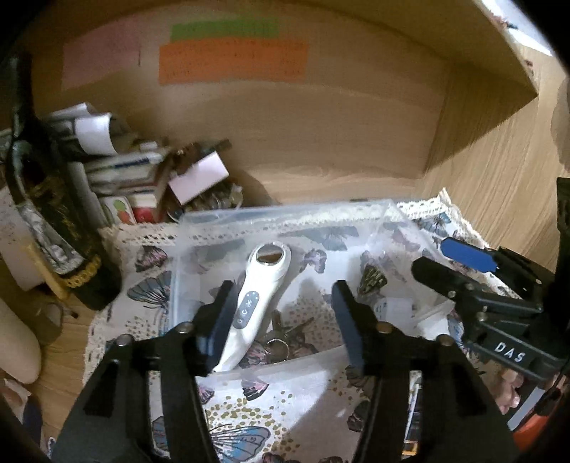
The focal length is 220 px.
the point at (166, 115) vs the point at (103, 205), which is further away
Answer:
The point at (166, 115)
Could you estimate how far the point at (206, 194) is from the camera? A rough figure will do. Say it as you would aloud.
Answer:
Twenty-six centimetres
Is the point at (422, 108) further back in the scene than the point at (313, 69)? Answer yes or no.
Answer:
Yes
Can you tell how far the point at (220, 249) is from the camera? A rough figure will do. Say it as you would aloud.
Answer:
Twenty-six centimetres
Now find how far the point at (394, 75) is from the point at (103, 205). A rough figure will do. Say it as you would aloud.
Answer:
Forty-six centimetres
From this vantage point, how far off is the point at (394, 75)? A rough figure will do. Say it as you would aloud.
Answer:
Twenty-seven centimetres
Can you measure the point at (422, 108) to the point at (206, 194)? A rough figure will do. Say it as you would aloud.
Answer:
Forty-two centimetres
